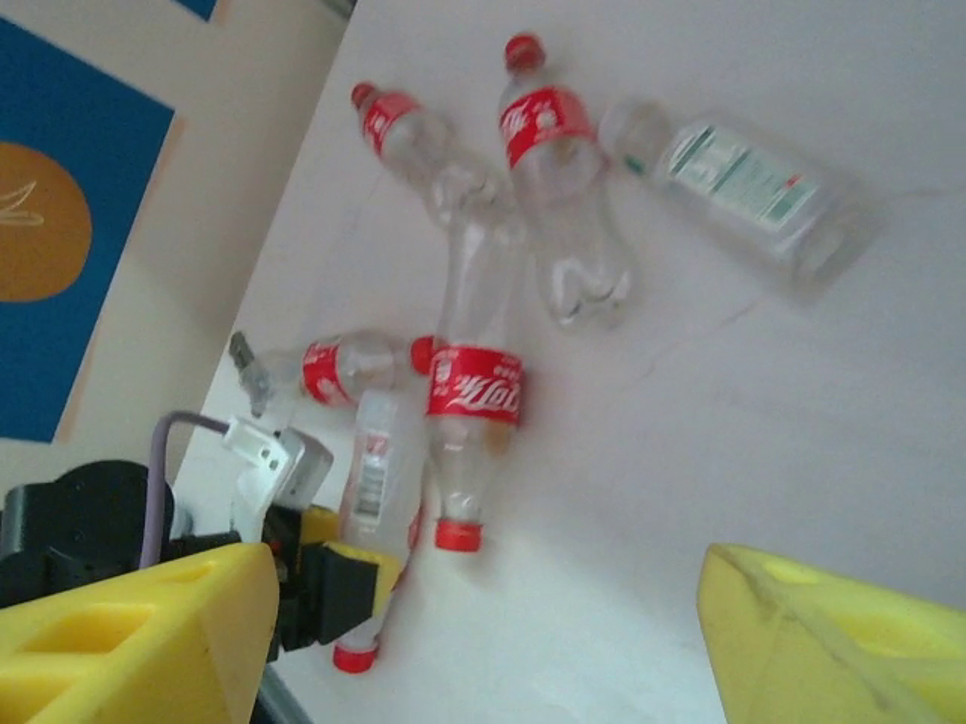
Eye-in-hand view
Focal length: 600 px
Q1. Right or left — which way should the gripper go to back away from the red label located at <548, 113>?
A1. Left.

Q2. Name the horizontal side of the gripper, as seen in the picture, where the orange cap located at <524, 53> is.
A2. Right.

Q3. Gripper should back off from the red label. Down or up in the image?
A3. Down.

